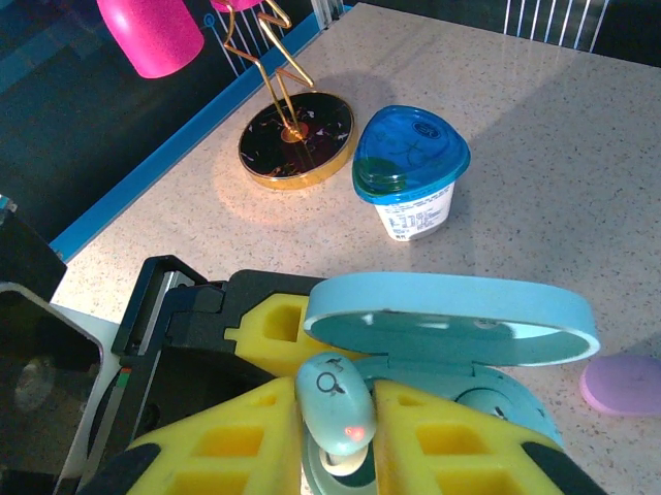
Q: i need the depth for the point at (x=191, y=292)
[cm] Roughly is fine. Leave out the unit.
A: 12
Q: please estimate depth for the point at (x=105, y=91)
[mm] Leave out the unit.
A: 536
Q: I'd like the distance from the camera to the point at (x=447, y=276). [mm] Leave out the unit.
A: 73
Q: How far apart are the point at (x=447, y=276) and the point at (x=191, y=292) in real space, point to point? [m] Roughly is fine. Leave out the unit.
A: 0.08
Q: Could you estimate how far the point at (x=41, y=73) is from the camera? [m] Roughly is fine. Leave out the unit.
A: 0.48
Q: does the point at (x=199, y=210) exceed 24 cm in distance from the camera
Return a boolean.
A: True
